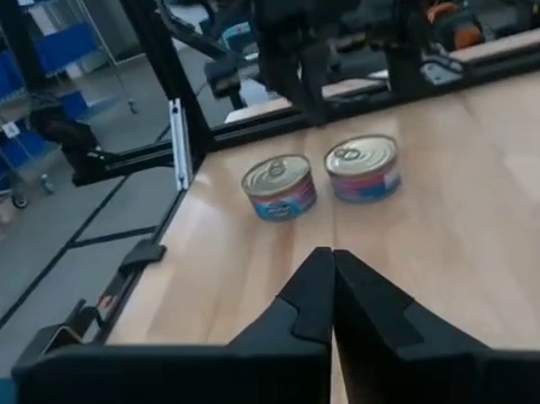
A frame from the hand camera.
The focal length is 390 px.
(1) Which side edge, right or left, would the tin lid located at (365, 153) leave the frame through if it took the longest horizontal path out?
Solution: left
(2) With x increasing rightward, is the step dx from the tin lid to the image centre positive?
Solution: no
